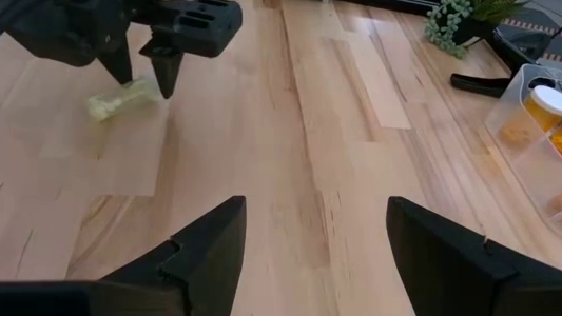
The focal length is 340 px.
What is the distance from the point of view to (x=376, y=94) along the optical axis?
429 mm

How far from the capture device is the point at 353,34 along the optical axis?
1.702 feet

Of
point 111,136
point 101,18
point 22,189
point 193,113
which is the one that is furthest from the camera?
point 193,113

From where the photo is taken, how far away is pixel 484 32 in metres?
0.528

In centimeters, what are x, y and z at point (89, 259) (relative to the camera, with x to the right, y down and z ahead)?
(-13.0, 6.9, 23.6)

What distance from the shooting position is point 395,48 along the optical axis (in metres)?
0.517

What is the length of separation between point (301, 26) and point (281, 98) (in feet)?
0.567

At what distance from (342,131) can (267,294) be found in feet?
0.640

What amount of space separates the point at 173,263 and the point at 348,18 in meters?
0.561

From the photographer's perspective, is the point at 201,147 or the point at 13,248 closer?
the point at 13,248

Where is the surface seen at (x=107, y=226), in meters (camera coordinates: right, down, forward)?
(-0.126, 0.050, 0.252)

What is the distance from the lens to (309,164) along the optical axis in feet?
1.086

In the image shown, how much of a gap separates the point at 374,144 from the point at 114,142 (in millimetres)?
256

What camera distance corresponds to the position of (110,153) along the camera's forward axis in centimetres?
29.4

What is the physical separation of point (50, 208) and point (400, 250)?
0.840 ft

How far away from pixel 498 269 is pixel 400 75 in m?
0.450

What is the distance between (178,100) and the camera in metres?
0.350

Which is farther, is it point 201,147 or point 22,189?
point 201,147

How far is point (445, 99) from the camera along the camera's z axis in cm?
45.5

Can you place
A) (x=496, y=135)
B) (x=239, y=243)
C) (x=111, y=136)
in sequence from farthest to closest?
(x=496, y=135)
(x=111, y=136)
(x=239, y=243)

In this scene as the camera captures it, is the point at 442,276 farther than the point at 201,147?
No

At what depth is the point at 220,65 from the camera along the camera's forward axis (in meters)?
0.401

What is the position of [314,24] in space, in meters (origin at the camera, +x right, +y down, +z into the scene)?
(0.052, -0.203, 0.513)
